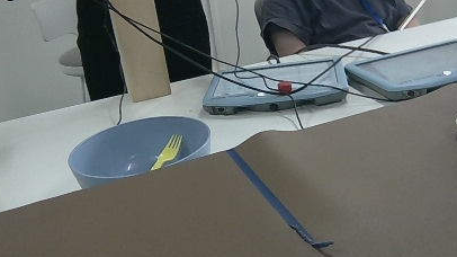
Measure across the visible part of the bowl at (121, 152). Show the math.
Actual span ≈ 19.7 cm
Edges: (68, 165), (209, 128)
Span in the image = √((209 − 68)² + (165 − 128)²) = 146 px
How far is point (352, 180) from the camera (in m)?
0.542
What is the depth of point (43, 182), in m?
0.874
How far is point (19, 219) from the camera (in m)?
0.560
